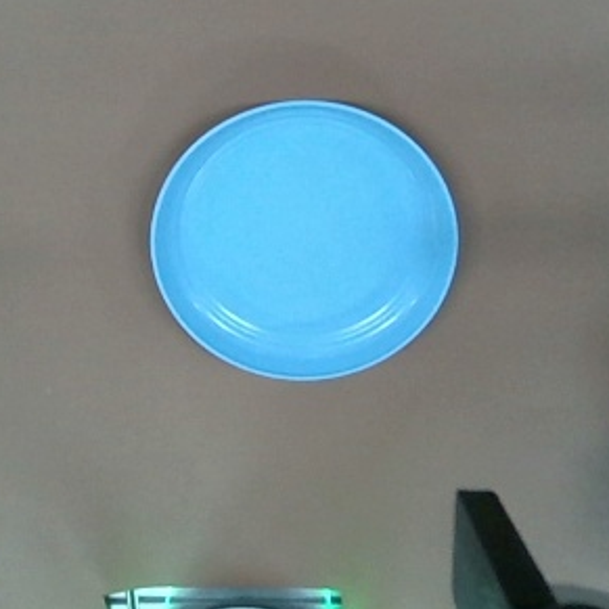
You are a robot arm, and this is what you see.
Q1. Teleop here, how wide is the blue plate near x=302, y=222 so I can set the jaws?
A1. about 0.199 m

